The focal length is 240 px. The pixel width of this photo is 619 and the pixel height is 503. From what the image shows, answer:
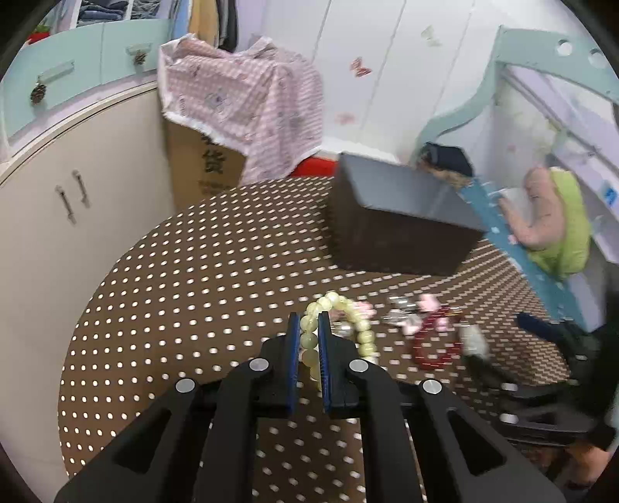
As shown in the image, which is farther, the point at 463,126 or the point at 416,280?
the point at 463,126

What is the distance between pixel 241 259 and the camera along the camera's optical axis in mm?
194

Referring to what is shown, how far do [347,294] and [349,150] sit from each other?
4.193 feet

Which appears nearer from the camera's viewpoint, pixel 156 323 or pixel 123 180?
pixel 156 323

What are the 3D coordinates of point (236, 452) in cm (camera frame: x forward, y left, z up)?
(3.8, 1.6, -4.3)

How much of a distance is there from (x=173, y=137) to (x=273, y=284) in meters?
0.915

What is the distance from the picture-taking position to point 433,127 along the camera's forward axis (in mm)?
1215

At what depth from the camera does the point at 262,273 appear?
0.188 m

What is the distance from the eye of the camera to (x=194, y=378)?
4.84 inches

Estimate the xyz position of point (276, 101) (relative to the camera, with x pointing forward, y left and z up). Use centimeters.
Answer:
(62.5, 10.5, 49.2)

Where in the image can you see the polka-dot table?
(217,271)

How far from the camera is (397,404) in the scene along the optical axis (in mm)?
54

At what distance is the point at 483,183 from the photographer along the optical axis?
1.360 metres

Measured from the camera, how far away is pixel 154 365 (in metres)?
0.120

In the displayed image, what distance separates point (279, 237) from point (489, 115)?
5.769 ft

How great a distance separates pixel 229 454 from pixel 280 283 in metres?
0.150

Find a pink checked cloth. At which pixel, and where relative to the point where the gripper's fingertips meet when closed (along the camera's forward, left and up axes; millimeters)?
(240, 101), offset (468, 215, 522)

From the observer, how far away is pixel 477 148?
49.02 inches

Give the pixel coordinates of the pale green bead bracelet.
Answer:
(350,315)

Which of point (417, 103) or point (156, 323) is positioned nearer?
point (156, 323)
